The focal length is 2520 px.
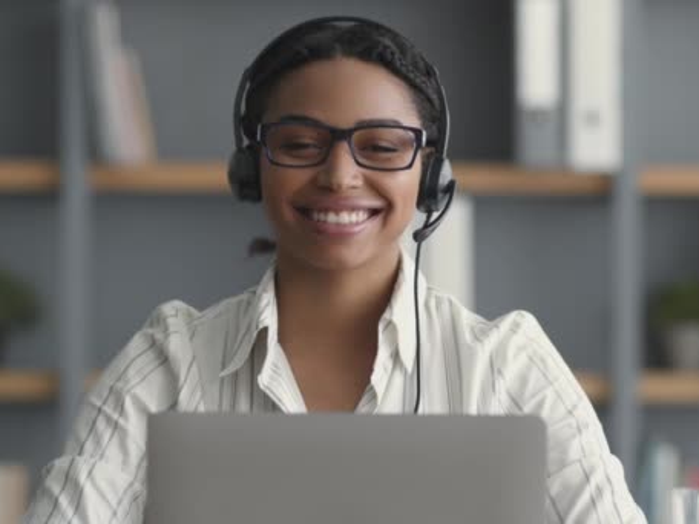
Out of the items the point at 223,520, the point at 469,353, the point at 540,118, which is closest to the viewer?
the point at 223,520

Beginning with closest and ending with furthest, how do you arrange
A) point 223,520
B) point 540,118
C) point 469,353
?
1. point 223,520
2. point 469,353
3. point 540,118

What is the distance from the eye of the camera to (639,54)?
18.4ft

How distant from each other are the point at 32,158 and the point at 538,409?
10.5ft

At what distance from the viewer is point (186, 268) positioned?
5620 mm

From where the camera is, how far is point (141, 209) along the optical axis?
18.5 ft

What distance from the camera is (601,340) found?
5.62m

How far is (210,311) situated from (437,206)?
0.29 m

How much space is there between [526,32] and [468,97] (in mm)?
503

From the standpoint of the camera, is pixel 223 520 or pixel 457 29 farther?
pixel 457 29

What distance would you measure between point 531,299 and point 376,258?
2928 mm

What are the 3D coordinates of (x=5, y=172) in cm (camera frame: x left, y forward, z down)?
(72, 527, -19)

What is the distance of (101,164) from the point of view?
17.3 ft

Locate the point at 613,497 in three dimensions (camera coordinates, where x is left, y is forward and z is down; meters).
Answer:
(-0.26, 2.44, 0.23)

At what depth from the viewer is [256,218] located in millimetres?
5671

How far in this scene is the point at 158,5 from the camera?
5661 millimetres

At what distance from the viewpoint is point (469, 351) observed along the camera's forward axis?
2666 millimetres

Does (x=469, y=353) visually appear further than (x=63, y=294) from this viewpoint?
No

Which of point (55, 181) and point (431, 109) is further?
point (55, 181)

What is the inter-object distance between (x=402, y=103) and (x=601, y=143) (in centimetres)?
246

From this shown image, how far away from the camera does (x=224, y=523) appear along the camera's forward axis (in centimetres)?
180

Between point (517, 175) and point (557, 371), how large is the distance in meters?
2.56

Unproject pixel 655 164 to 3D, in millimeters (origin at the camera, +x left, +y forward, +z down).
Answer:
(-679, 5594, -216)
